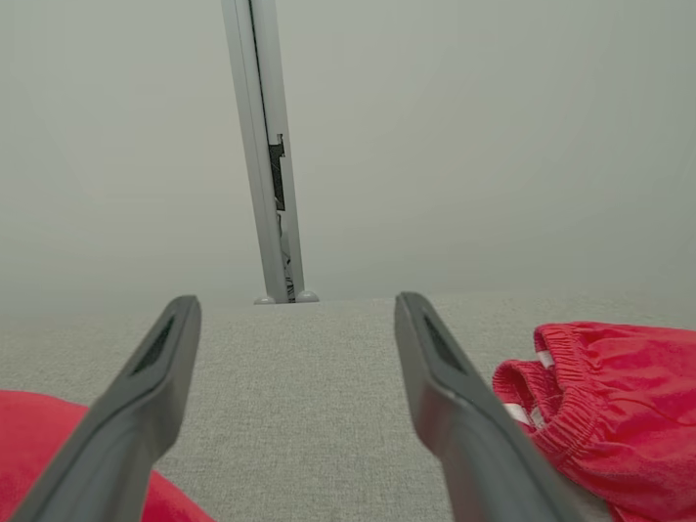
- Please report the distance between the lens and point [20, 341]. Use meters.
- 0.451 m.
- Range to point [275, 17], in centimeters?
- 63.7 cm.
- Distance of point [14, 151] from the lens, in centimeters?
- 67.6 cm.
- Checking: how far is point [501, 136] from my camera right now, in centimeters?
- 71.5 cm.
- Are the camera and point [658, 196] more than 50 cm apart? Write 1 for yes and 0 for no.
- 1
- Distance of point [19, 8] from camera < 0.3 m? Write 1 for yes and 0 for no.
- 0
